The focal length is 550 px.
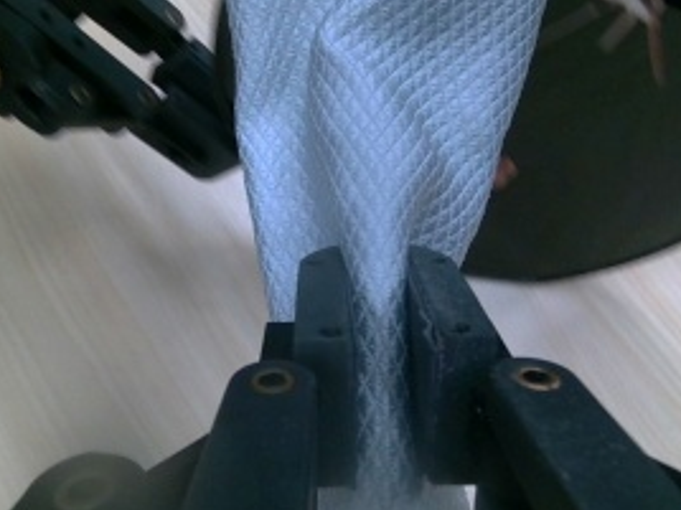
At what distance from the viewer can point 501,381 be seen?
0.064 m

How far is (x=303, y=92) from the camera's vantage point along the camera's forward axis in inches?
3.97

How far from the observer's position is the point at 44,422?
0.753ft

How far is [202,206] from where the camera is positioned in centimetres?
26.9

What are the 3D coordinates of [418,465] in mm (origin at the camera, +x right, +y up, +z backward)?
(12, -32, -85)

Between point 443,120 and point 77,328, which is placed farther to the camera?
point 77,328

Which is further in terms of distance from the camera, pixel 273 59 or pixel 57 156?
pixel 57 156

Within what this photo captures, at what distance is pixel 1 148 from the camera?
268 mm

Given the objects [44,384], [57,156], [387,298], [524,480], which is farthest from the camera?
[57,156]

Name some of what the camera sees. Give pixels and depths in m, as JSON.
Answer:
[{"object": "pale blue cloth", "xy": [384, 123], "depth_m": 0.089}]

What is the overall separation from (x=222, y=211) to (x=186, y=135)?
0.287 feet

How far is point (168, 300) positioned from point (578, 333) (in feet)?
0.638

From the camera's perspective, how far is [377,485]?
8.5cm

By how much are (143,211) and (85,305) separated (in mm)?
52

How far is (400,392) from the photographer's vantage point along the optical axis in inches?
3.28

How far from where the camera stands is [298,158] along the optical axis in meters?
0.102

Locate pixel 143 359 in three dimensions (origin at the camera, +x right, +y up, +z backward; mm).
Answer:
(-88, -46, -243)

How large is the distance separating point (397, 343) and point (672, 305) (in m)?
0.250
